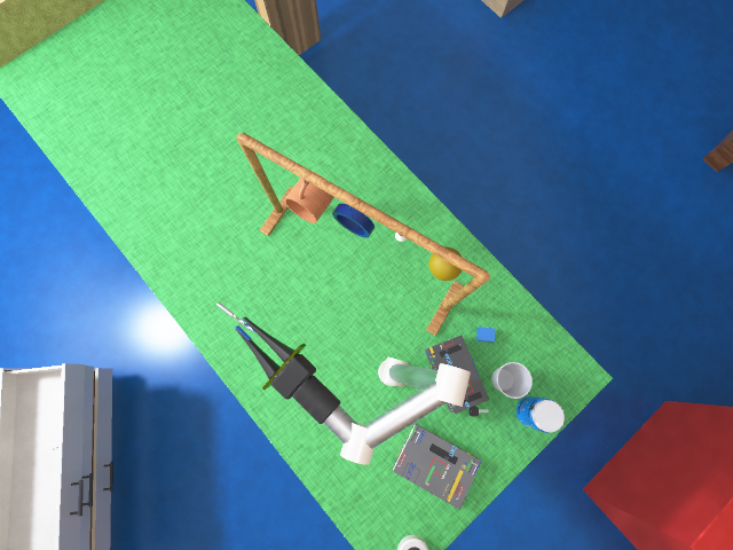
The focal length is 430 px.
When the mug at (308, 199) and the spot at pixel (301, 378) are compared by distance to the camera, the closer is the spot at pixel (301, 378).
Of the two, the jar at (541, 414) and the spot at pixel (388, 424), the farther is the jar at (541, 414).
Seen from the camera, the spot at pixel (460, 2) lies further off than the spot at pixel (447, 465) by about 133.3cm.
